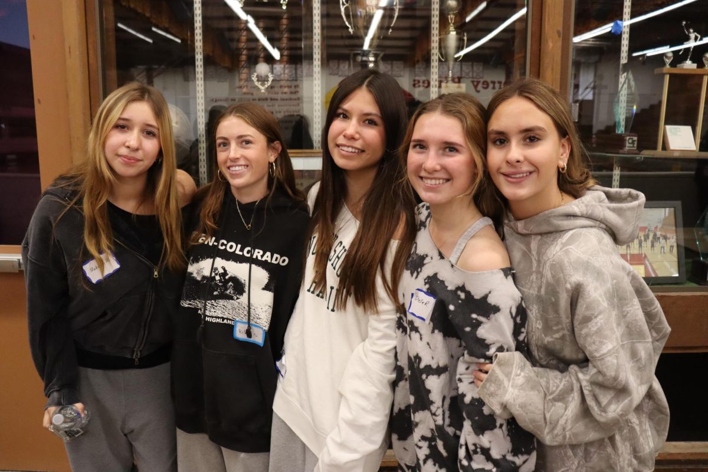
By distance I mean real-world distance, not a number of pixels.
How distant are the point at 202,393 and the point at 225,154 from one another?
752 mm

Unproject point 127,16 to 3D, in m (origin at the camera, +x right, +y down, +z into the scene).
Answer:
(-1.07, -1.04, 2.58)

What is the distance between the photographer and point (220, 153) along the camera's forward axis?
169cm

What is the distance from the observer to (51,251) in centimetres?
167

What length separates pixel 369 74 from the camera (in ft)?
5.15

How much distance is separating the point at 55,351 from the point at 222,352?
54cm

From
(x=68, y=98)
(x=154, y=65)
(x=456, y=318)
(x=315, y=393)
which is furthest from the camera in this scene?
(x=154, y=65)

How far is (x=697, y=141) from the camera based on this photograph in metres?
2.58

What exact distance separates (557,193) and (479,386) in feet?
1.66

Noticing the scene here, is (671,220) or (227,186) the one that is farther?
(671,220)

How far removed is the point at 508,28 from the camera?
8.27 feet

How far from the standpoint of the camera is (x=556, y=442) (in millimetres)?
1272

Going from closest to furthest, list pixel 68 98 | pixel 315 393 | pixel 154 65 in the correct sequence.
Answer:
pixel 315 393 < pixel 68 98 < pixel 154 65

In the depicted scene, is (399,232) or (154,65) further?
(154,65)

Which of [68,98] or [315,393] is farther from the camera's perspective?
[68,98]

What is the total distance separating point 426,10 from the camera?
2.79 meters

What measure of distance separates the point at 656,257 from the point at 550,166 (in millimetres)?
1559

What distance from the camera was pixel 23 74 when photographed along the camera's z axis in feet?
7.77

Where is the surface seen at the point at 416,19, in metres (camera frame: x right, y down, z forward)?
(0.32, -1.10, 2.78)

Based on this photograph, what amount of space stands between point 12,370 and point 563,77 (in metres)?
2.72

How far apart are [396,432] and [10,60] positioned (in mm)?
2298

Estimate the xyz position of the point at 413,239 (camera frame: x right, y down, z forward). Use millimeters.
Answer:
(163, 10, 1484)

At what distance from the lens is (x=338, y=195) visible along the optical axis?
1663mm
